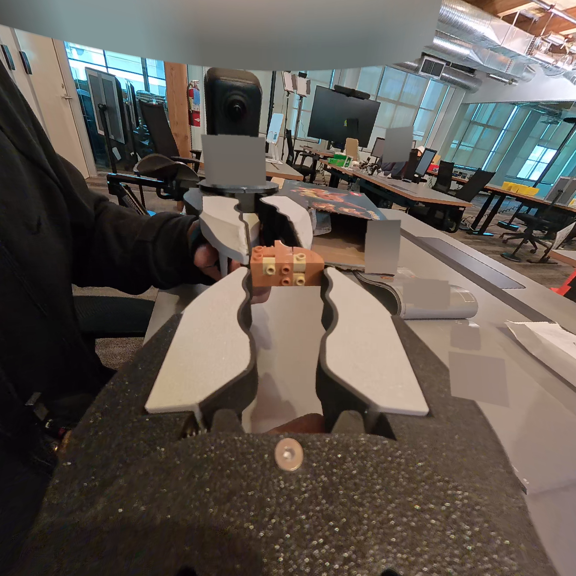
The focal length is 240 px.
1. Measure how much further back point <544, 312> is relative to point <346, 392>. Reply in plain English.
The extra depth of point <544, 312> over point <346, 392> is 35.7 cm.
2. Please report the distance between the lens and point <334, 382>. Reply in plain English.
The distance from the camera to point <334, 382> is 6.9 cm.
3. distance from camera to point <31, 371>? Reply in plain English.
In camera coordinates, point <31, 371> has a depth of 18.1 cm.
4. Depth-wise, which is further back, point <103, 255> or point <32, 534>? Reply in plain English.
Of point <103, 255> and point <32, 534>, the more distant from the viewpoint is point <103, 255>.
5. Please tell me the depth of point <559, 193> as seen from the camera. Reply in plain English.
Seen from the camera, point <559, 193> lies at a depth of 293.2 cm.
